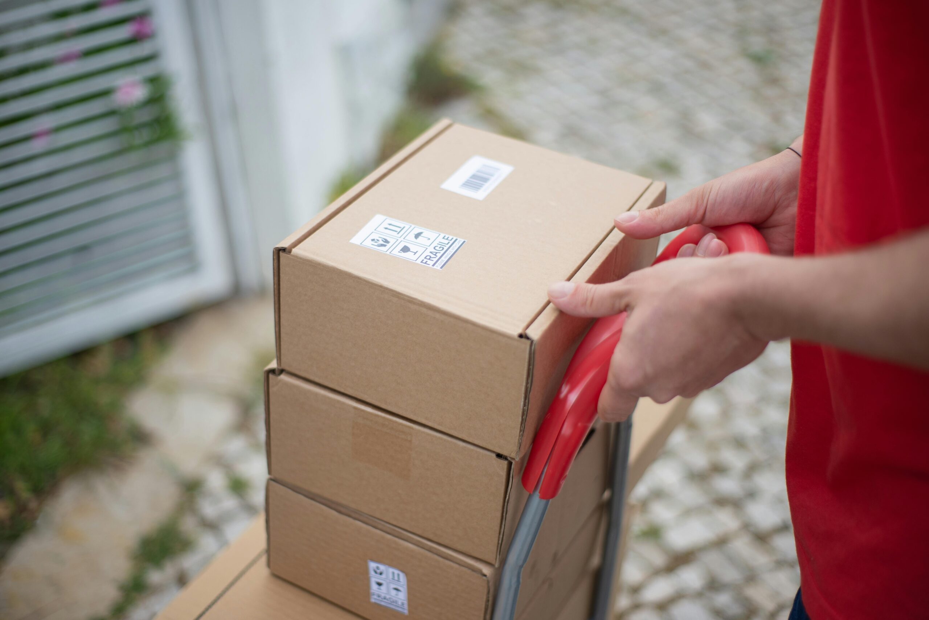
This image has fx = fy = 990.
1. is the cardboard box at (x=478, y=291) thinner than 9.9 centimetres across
no
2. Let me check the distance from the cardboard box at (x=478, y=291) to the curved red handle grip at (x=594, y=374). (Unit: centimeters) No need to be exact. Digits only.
11
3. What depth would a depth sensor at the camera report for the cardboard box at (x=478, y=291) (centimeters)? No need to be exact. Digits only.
72
